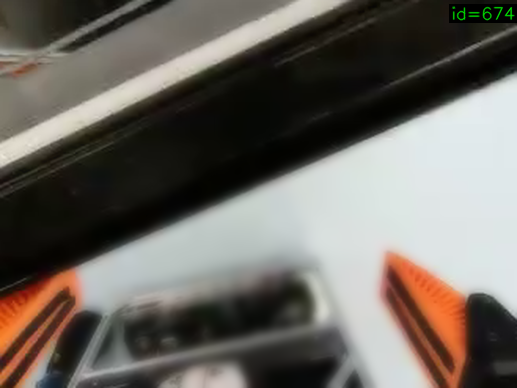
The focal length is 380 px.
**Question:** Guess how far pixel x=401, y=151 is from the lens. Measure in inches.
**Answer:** 36.1

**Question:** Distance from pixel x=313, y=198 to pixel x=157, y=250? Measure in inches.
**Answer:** 16.6

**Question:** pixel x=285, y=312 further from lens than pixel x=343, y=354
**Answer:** Yes

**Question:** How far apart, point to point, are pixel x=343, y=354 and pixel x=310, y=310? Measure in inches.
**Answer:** 8.4

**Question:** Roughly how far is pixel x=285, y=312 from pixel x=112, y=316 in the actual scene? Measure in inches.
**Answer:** 16.4

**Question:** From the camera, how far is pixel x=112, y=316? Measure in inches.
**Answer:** 35.5

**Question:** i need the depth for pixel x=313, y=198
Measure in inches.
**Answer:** 37.3

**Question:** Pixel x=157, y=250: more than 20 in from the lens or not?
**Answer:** Yes

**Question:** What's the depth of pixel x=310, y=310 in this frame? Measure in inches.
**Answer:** 35.5

